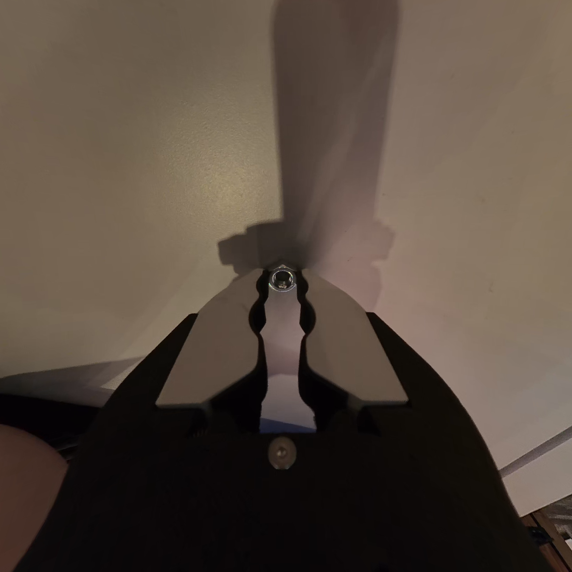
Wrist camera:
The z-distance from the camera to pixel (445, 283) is 155 mm.
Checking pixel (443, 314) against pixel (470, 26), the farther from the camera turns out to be pixel (443, 314).
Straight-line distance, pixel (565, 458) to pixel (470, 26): 462 mm.
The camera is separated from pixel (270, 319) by 164 mm.
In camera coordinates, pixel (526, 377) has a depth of 209 mm.
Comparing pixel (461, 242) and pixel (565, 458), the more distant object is pixel (565, 458).
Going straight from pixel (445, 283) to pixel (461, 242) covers 28 mm.
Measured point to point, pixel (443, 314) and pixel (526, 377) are 122 mm apart.
